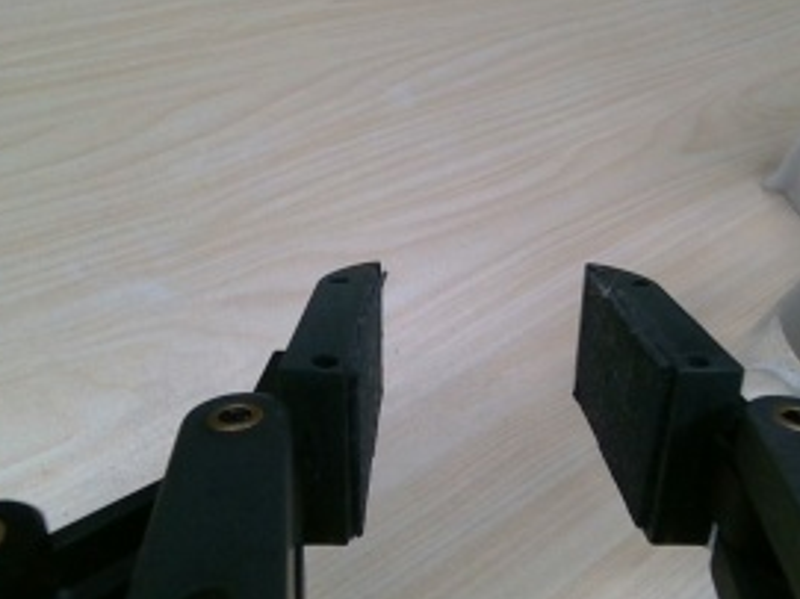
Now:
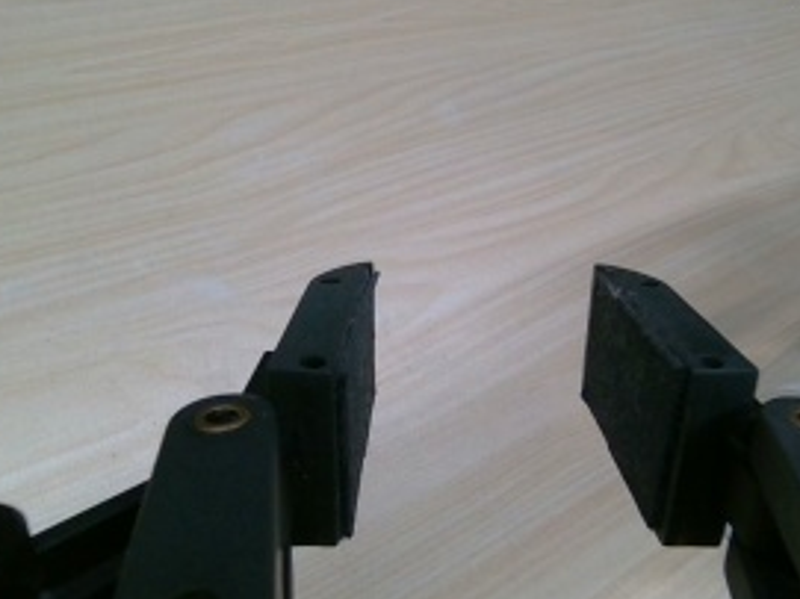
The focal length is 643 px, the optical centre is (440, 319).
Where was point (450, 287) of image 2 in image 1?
[403, 278]
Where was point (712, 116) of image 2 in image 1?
[677, 89]
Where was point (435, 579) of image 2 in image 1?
[388, 586]
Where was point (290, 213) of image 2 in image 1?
[234, 208]
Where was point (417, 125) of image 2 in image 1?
[369, 110]
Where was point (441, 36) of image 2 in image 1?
[394, 16]
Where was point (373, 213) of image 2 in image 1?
[322, 204]
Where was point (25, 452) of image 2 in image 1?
out of view
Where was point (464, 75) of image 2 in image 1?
[418, 55]
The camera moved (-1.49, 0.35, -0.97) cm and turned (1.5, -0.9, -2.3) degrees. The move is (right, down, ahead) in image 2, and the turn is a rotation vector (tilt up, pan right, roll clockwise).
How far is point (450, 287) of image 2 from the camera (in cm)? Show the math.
Match in image 1: (403, 278)
Lens distortion: small
Without the rotation = (403, 278) rotated by (-1.5, 0.9, 2.3) degrees = (415, 294)
Disparity in x = 415 - 450 = -35 px
Pixels from centre = 415 - 440 = -25 px
Depth = (focal length × move right - pixels from centre × move ahead) / disparity = (643 × (-1.49) - (-25) × (-0.97)) / (-35) = (-958.07 - 24.25) / (-35) = -982.32 / (-35) = 28.1 cm
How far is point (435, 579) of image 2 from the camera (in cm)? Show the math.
Match in image 1: (388, 586)
Lens distortion: small
Without the rotation = (388, 586) rotated by (-1.5, 0.9, 2.3) degrees = (387, 603)
Disparity in x = 387 - 435 = -48 px
Pixels from centre = 387 - 440 = -53 px
Depth = (focal length × move right - pixels from centre × move ahead) / disparity = (643 × (-1.49) - (-53) × (-0.97)) / (-48) = (-958.07 - 51.41) / (-48) = -1009.48 / (-48) = 21.0 cm
